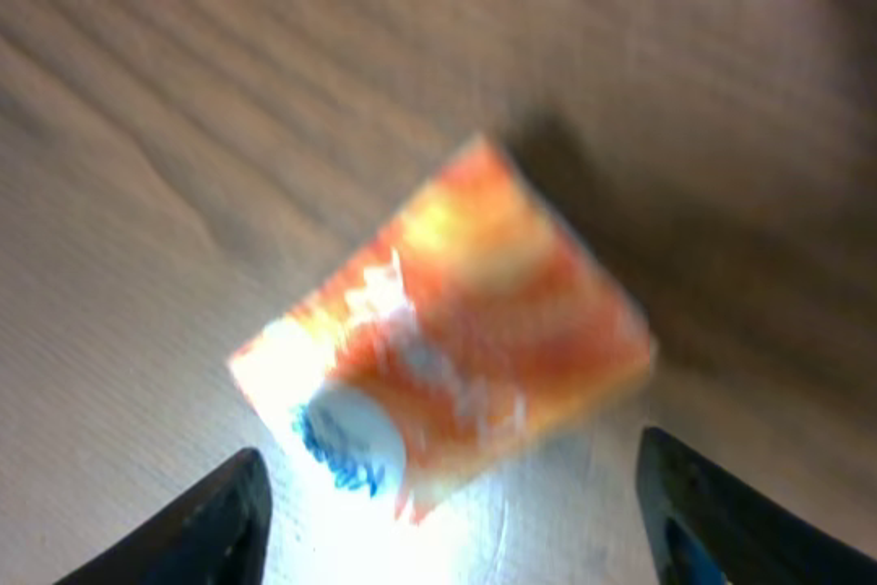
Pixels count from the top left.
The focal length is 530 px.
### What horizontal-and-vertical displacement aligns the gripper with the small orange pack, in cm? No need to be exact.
Right 0 cm and up 2 cm

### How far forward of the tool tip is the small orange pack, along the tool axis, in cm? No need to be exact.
Roughly 1 cm

